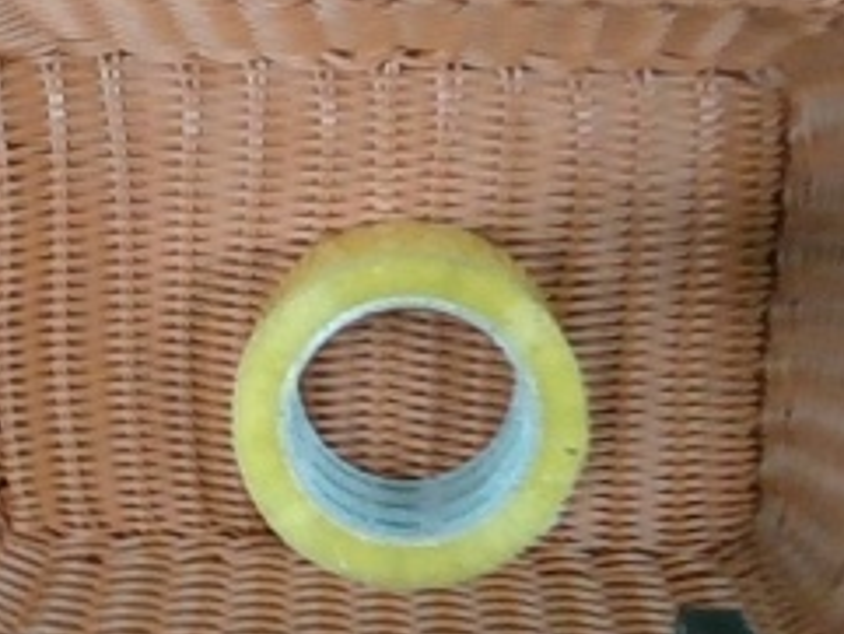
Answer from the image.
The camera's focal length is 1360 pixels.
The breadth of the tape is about 11.0cm.
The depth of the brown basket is 46.5cm.
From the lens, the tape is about 43.9cm away.
